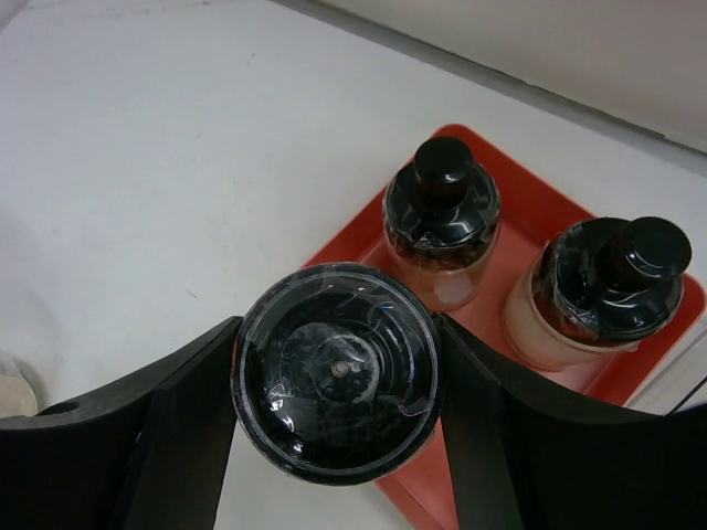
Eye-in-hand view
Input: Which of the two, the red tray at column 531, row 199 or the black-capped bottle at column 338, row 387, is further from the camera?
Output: The red tray lies farther out.
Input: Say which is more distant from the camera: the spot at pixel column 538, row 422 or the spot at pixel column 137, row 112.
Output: The spot at pixel column 137, row 112 is further.
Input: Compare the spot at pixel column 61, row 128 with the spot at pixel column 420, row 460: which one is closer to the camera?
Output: The spot at pixel column 420, row 460 is the nearer one.
